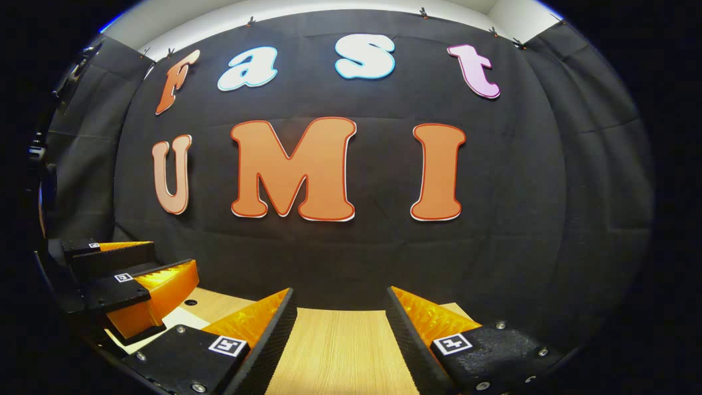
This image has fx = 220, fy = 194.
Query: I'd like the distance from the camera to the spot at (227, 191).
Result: Approx. 51.9 centimetres
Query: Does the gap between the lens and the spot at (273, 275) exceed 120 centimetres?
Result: No
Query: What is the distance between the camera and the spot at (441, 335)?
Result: Approx. 7.5 centimetres
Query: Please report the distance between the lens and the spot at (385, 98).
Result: Approx. 50.1 centimetres
